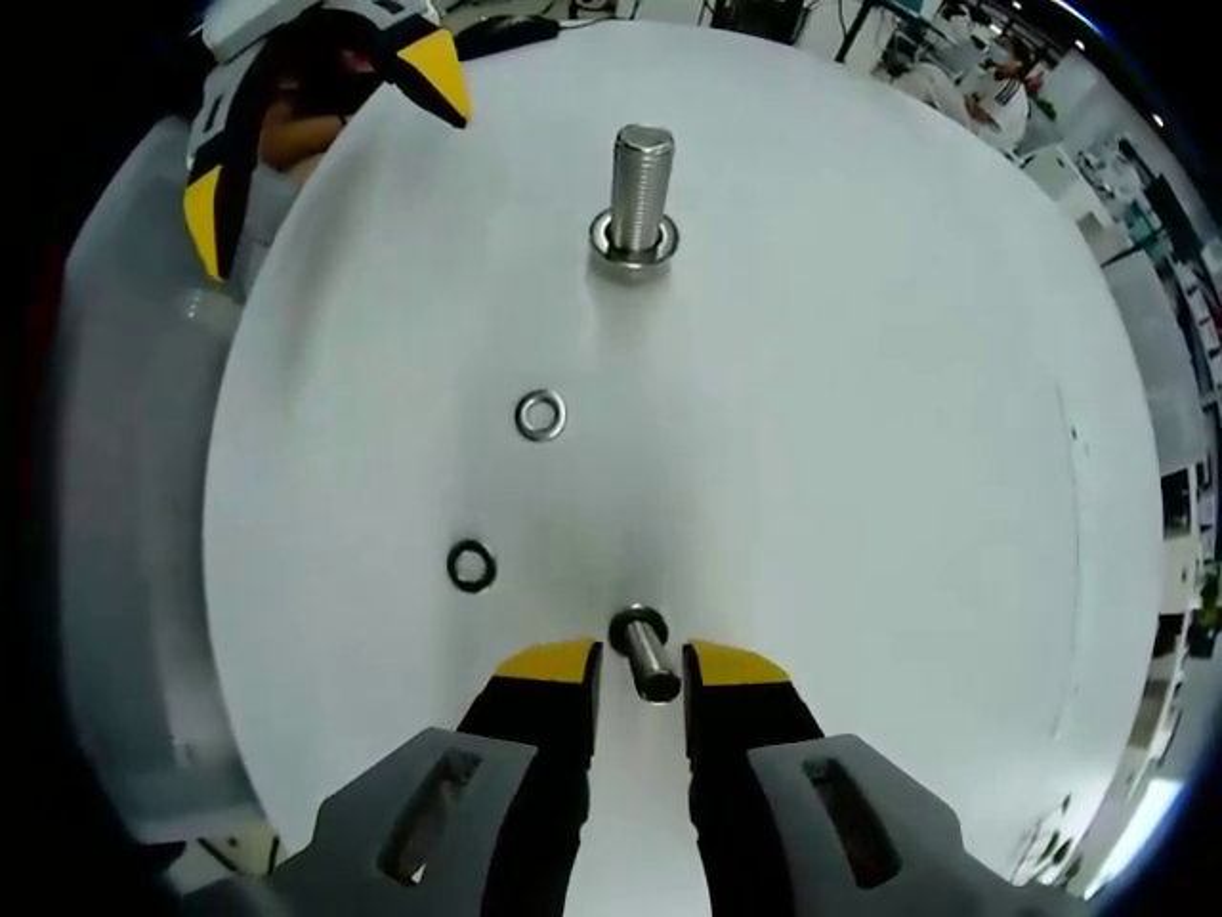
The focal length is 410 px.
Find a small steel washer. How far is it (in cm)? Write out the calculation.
Location: (541, 434)
Edge pixels: (516, 415), (566, 415)
Apparent size = 566 - 516 = 50 px
Actual size ≈ 1.9 cm
Distance = focal length * actual size / apparent size = 410 * 1.9 / 50 = 15.6 cm
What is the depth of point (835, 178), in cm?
18.3
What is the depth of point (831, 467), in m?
0.15
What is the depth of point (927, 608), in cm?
13.9
